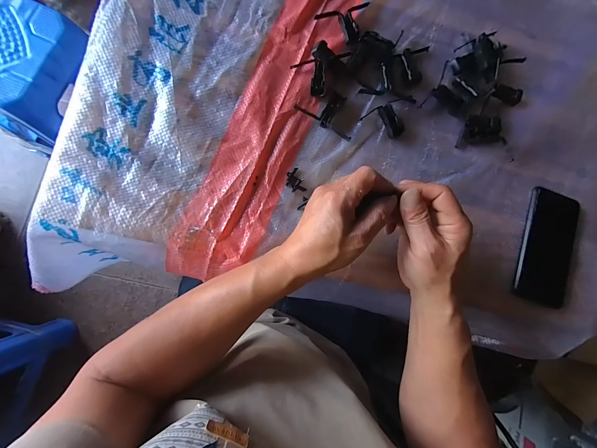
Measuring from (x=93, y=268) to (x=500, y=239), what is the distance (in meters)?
0.635

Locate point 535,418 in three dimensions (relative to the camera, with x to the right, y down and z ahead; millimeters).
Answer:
(585, 480, 652)

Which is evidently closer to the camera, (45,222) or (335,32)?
(45,222)

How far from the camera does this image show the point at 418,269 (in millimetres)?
257

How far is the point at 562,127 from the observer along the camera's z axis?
387 mm

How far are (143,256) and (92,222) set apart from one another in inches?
2.63

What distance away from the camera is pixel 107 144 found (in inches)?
12.37

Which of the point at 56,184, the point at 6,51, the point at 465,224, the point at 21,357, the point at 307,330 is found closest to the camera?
the point at 465,224

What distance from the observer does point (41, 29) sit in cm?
62.2

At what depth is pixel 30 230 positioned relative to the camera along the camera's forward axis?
307mm

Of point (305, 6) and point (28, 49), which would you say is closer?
point (305, 6)

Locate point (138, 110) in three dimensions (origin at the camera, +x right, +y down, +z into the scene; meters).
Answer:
(-0.195, -0.138, 0.323)

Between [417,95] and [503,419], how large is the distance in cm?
89.4

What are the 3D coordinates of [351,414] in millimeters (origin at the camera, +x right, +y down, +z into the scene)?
(53, 190, 264)

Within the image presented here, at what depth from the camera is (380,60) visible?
0.364 metres

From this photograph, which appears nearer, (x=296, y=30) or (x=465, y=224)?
(x=465, y=224)

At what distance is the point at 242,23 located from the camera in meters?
0.354

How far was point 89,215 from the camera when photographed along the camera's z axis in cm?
30.1

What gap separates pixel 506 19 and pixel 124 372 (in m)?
0.667

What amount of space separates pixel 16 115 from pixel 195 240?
2.310ft

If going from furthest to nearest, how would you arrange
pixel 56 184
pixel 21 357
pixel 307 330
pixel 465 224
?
pixel 21 357 → pixel 307 330 → pixel 56 184 → pixel 465 224

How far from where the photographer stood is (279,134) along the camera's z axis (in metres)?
0.344

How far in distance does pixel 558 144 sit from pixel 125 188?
0.596 metres
